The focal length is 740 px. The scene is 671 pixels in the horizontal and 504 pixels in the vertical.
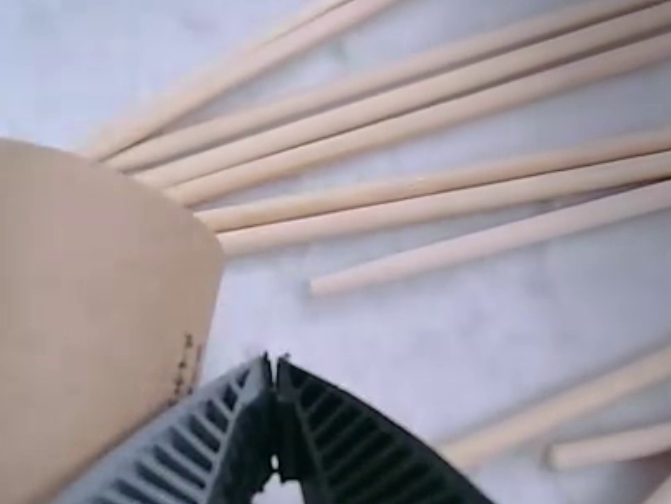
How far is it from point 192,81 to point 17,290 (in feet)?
0.288

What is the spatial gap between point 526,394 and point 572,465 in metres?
0.016

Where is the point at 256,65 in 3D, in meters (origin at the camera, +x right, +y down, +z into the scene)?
(-0.020, -0.047, 0.186)

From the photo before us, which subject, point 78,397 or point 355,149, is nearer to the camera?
point 78,397

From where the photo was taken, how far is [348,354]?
16.5 cm

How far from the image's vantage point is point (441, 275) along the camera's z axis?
16.9 cm

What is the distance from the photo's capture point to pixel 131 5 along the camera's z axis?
19.8cm

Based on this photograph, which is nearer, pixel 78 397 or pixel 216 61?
pixel 78 397

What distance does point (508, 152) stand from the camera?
0.177m

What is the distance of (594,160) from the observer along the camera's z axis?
0.173 meters

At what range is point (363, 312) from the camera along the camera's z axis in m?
0.168

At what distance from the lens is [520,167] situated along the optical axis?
17.3cm

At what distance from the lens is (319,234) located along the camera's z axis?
6.73 inches

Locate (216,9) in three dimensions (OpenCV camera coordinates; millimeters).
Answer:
(-31, -65, 195)

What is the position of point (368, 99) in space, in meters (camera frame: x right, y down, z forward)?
(0.008, -0.037, 0.181)

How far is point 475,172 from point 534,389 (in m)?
0.050

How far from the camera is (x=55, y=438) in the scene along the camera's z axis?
0.109 m

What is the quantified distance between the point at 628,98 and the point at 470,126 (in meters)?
0.038

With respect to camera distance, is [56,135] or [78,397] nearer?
[78,397]

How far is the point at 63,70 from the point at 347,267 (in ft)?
0.303

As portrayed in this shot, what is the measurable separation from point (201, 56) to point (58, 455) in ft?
0.377
